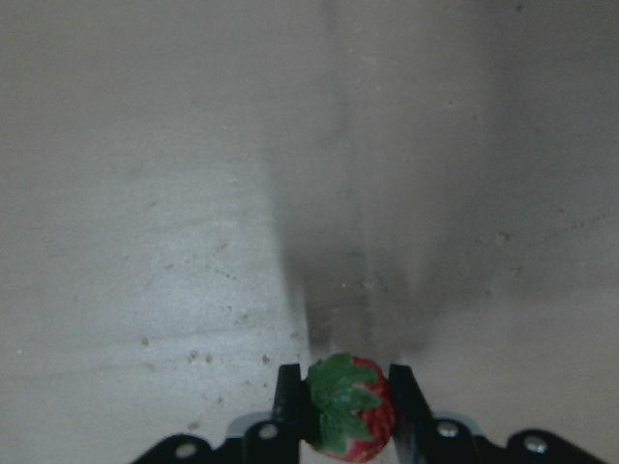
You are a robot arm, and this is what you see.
estimated depth of pixel <418, 233>: 16.0 cm
estimated depth of pixel <550, 188>: 15.6 cm
estimated depth of pixel <334, 449>: 12.9 cm
estimated depth of pixel <352, 277>: 16.4 cm
